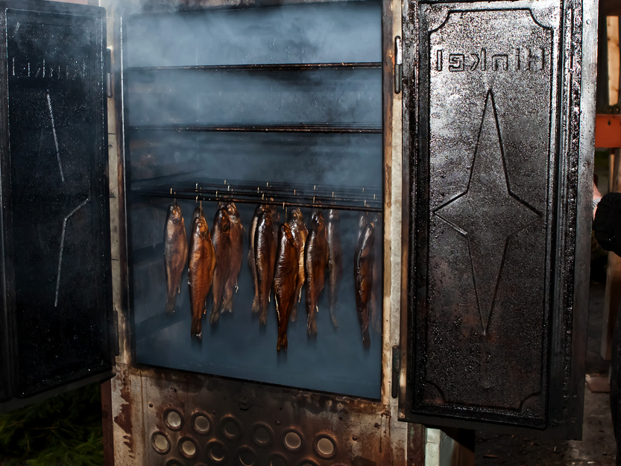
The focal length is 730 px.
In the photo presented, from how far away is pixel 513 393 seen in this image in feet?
9.06

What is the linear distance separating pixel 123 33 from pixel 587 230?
6.73 feet

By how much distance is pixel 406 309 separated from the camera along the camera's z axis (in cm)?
279

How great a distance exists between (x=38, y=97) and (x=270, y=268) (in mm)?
1334

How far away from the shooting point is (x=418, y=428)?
9.78 ft

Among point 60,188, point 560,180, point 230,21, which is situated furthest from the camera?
point 230,21

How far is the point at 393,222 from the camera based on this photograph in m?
2.86

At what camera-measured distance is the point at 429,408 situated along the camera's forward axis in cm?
286

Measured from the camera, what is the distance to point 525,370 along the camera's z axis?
2.73 metres

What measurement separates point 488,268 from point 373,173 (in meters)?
1.21

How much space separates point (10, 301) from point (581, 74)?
7.54ft

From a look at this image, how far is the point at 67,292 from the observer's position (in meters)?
3.10

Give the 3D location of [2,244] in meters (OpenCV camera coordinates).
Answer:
(-1.21, 0.04, 2.82)

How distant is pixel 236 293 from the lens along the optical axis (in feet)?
13.2

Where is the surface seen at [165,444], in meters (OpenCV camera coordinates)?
(-0.68, 0.98, 3.42)

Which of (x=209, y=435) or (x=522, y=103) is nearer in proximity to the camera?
(x=522, y=103)

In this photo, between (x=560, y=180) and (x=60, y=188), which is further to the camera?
(x=60, y=188)

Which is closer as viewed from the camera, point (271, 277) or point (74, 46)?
point (74, 46)

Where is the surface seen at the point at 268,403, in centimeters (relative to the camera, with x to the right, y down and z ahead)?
(-19, 74, 321)

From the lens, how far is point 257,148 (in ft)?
12.9

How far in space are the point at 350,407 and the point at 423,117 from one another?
4.04 feet

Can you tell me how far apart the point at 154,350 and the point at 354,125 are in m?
1.49

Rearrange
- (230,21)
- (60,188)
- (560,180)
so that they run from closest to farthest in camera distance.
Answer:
(560,180)
(60,188)
(230,21)
